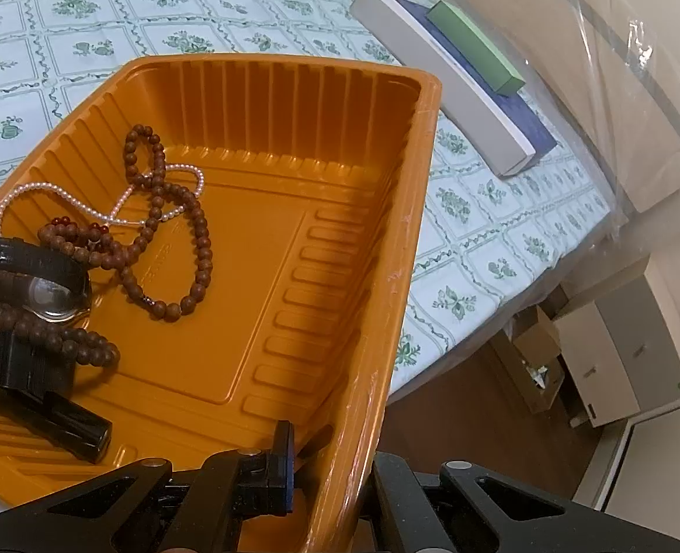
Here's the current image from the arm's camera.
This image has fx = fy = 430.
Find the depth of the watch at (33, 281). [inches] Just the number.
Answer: 6.1
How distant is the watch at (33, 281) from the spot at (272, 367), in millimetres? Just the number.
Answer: 114
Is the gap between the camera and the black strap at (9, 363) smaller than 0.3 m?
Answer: yes
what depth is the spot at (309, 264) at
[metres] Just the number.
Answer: 0.218
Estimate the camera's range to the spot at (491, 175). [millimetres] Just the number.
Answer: 544
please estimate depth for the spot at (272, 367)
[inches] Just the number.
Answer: 7.2
